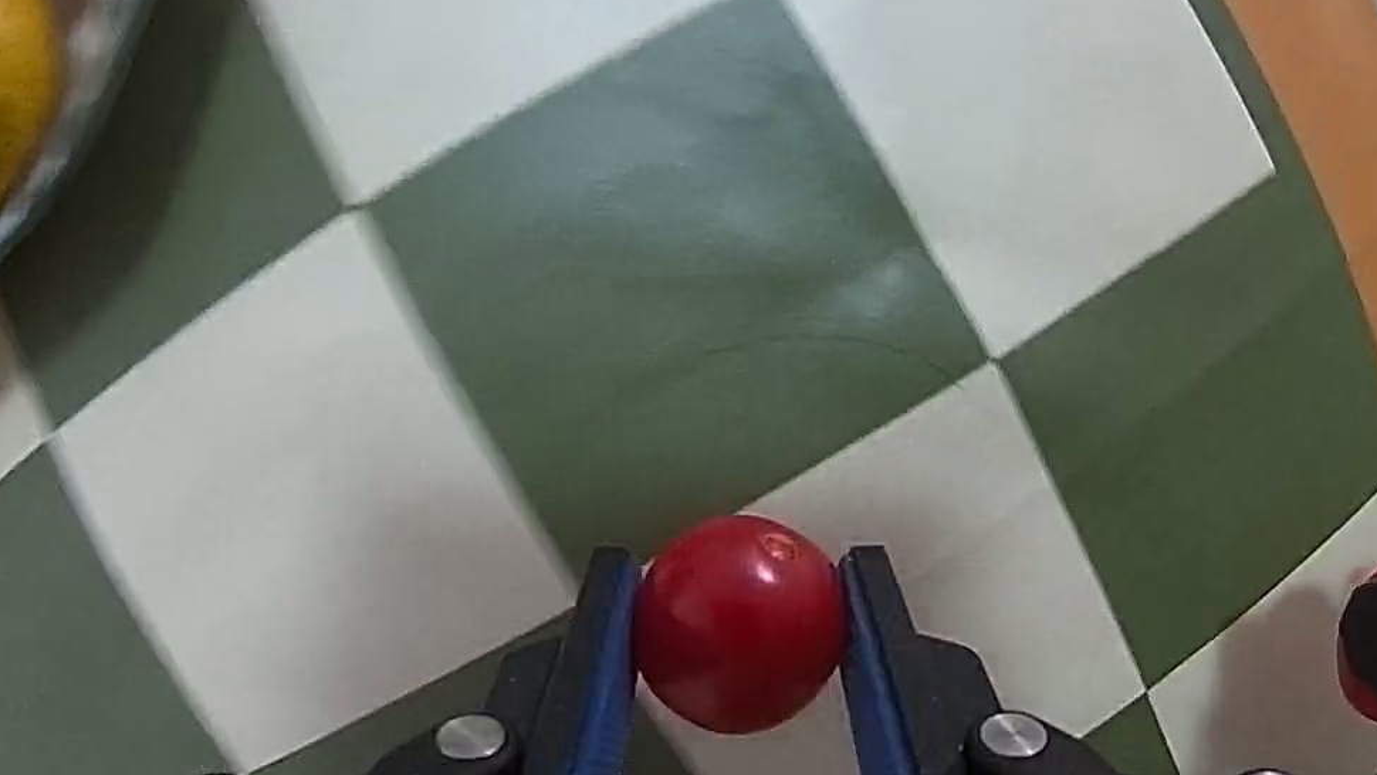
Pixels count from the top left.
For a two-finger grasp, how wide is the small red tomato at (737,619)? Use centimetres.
Approx. 2.8 centimetres.
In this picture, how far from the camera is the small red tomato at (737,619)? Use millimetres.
Approx. 107 millimetres.
